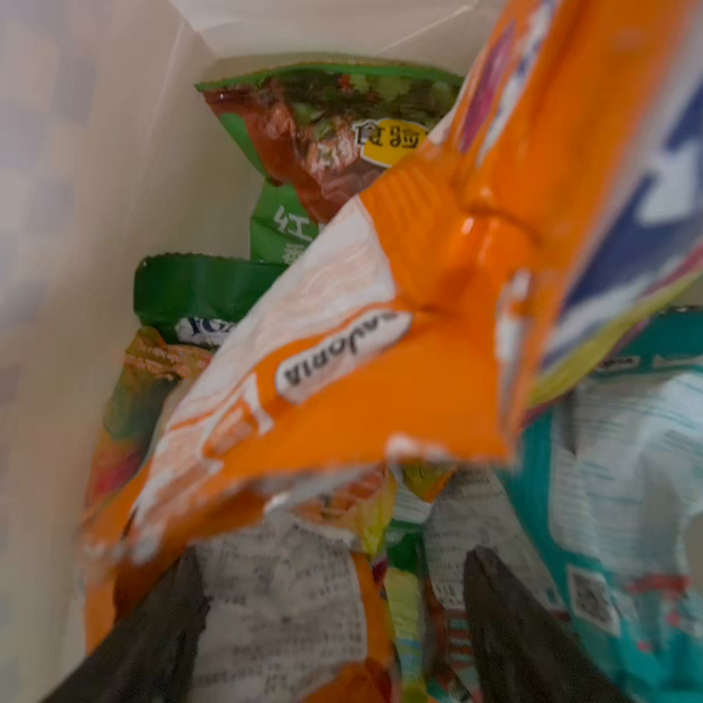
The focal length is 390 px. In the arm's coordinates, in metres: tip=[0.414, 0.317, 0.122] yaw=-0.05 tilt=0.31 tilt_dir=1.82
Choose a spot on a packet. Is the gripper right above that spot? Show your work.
Packet: at (323, 123)
Where the gripper would land: (338, 561)
Gap right in the image ≈ -0.011 m
Gap up in the image ≈ 0.111 m
Image right, in the arm's axes = (cos(yaw), sin(yaw)) = (cos(-0.05), sin(-0.05)) = (0.999, -0.050)
Image up, in the arm's axes = (-sin(yaw), cos(yaw)) = (0.050, 0.999)
Move = gap right · image right + gap up · image up = -0.011 · (0.999, -0.050) + 0.111 · (0.050, 0.999) = (-0.005, 0.111) m
New position = tip + move = (0.414, 0.317) + (-0.005, 0.111) = (0.409, 0.428) m
Distance to move = √((-0.005)² + 0.111²) = 0.111 m
Lined up (within 0.02 m)? 0.111 ≥ 0.02, so no
